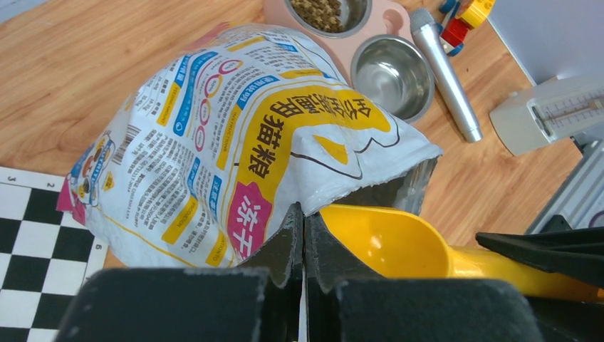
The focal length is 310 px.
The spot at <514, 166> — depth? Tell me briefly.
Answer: It's 55 centimetres away.
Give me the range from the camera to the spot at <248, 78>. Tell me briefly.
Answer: 19 centimetres.
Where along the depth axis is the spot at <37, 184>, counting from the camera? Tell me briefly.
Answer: That's 35 centimetres.
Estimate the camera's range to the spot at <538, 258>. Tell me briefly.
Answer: Looks like 16 centimetres.
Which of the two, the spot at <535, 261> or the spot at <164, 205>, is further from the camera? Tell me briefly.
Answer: It would be the spot at <164, 205>.
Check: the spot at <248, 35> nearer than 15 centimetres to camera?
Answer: no
